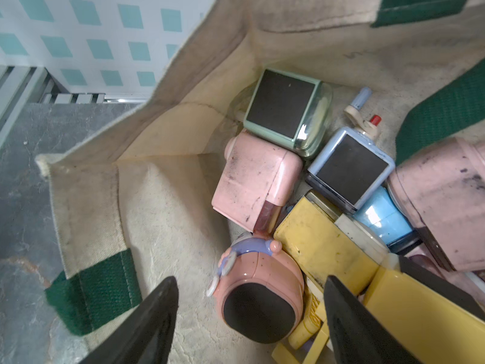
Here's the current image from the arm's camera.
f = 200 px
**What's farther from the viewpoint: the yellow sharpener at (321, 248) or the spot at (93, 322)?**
the yellow sharpener at (321, 248)

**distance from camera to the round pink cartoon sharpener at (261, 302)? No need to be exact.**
15 cm

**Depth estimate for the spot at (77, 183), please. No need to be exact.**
11 cm

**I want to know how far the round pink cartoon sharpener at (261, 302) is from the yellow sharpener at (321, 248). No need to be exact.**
6 cm

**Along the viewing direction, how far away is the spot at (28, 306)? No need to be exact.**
19 cm

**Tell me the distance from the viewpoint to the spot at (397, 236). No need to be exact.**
19 cm

